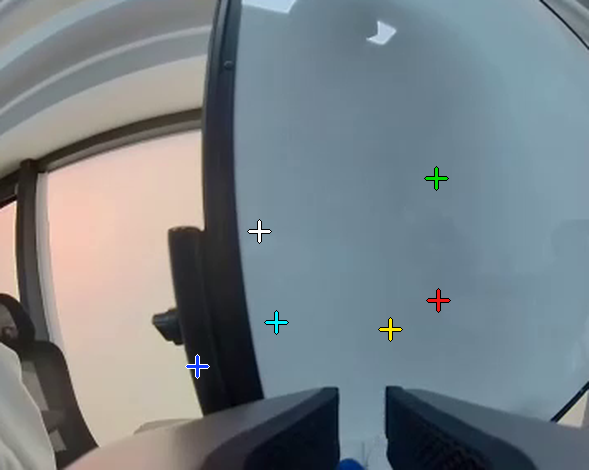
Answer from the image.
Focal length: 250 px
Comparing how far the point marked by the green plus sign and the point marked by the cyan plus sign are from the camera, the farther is the point marked by the green plus sign.
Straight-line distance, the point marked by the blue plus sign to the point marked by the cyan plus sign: 5 centimeters.
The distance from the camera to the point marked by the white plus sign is 16 centimeters.
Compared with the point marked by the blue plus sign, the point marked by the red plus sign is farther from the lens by 4 centimeters.
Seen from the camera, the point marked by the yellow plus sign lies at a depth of 16 centimeters.
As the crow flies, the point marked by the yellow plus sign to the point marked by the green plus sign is 13 centimeters.
